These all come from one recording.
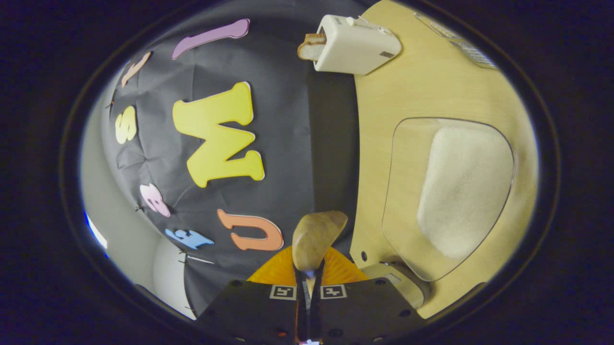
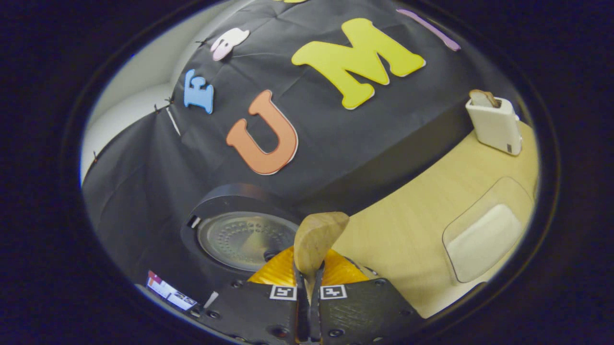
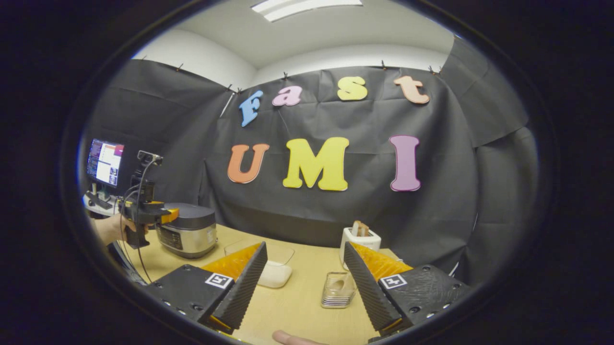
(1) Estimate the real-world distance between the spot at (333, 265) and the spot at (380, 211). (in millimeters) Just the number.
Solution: 353
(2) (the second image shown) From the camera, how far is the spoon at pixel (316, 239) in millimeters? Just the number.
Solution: 97
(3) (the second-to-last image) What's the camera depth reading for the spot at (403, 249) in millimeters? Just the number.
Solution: 316
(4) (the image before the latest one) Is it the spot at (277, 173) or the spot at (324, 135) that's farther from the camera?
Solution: spot at (277, 173)
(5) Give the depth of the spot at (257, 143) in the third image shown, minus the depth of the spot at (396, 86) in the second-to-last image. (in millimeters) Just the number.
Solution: 671
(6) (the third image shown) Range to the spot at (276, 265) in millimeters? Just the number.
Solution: 498
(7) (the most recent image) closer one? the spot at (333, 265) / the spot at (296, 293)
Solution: spot at (296, 293)
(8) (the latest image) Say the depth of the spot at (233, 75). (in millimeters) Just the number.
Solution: 1427
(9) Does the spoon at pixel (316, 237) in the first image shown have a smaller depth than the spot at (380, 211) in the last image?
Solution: Yes.
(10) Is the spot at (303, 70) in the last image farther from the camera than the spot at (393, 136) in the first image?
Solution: Yes.
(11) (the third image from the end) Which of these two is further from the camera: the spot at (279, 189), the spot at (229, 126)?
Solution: spot at (279, 189)
